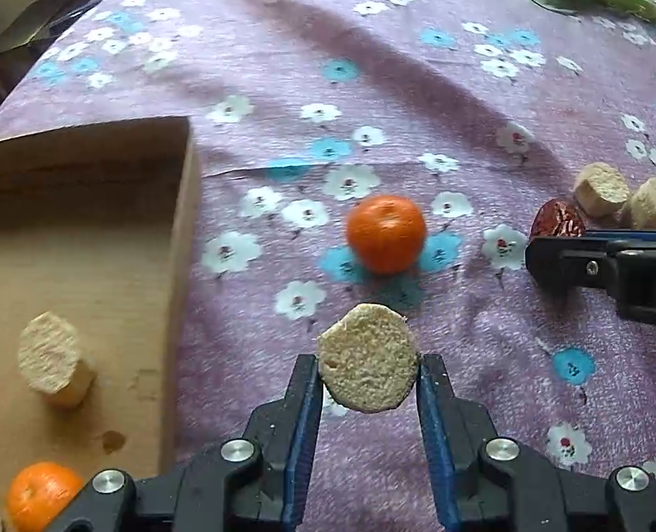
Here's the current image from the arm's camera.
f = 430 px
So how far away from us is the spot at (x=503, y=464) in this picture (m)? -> 0.072
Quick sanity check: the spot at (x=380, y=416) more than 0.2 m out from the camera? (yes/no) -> no
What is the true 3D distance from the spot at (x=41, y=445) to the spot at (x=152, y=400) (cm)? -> 6.1
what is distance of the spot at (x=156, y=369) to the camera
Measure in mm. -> 170
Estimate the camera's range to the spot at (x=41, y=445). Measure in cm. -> 14.7
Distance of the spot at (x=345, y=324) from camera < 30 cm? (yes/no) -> yes
